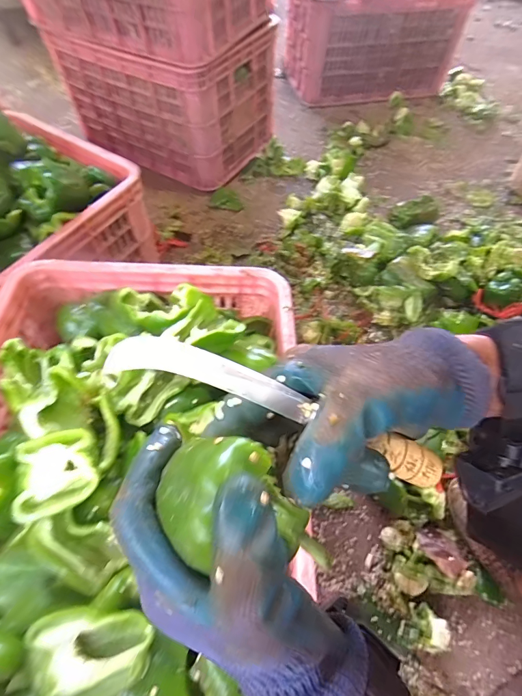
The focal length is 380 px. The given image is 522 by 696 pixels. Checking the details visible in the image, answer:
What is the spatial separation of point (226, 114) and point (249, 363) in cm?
78.8

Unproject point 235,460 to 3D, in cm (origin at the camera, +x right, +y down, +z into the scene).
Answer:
(-1.2, 5.3, 18.3)

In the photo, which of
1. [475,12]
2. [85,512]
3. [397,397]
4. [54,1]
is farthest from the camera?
[475,12]

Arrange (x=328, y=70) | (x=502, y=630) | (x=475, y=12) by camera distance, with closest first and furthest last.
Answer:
(x=502, y=630) < (x=328, y=70) < (x=475, y=12)

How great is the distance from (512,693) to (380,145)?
126.6 centimetres

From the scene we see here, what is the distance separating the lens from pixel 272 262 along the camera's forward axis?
0.853m

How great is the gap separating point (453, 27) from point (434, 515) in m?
1.455

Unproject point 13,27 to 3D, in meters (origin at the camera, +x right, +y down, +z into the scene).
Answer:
(-0.965, -1.247, 1.497)

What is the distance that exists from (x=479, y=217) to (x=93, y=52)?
1027 mm

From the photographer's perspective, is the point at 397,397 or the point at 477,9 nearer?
the point at 397,397

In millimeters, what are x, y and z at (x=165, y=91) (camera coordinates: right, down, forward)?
(-217, -585, 876)

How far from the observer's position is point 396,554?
22.60 inches

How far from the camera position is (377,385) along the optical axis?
190 mm

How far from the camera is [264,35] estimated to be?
3.045 feet

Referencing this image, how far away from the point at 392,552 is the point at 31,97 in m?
1.672

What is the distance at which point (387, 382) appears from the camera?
7.63 inches

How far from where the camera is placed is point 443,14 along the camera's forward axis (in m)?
1.164

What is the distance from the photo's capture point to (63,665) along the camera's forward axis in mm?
267

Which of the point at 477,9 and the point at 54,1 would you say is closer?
the point at 54,1

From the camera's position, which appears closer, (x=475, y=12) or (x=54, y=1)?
(x=54, y=1)

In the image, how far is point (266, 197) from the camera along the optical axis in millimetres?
1058

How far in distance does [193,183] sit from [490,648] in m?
1.114

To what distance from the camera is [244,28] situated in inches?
32.86
